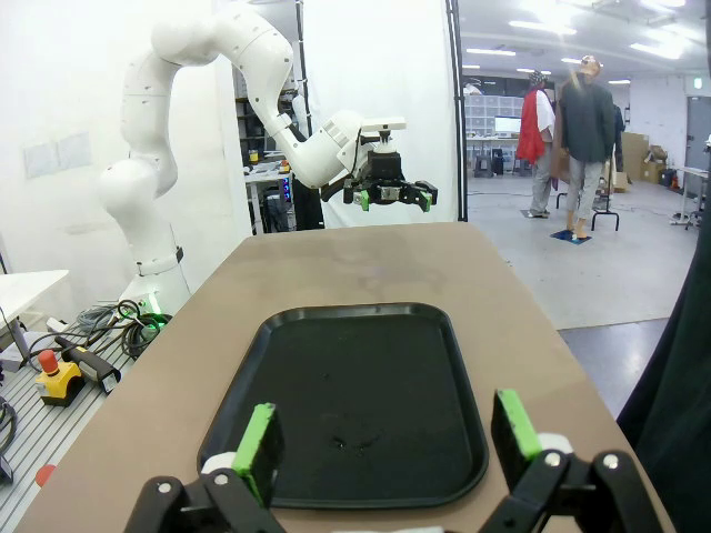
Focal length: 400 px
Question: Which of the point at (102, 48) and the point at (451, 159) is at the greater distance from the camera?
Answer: the point at (451, 159)

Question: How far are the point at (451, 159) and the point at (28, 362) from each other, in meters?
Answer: about 2.343 m

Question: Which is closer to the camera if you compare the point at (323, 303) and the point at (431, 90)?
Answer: the point at (323, 303)

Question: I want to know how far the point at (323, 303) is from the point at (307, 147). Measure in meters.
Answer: about 0.317 m

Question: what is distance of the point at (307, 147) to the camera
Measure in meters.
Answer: about 0.737 m

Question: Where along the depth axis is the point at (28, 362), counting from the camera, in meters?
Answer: about 0.709 m

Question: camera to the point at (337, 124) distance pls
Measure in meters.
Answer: about 0.703 m

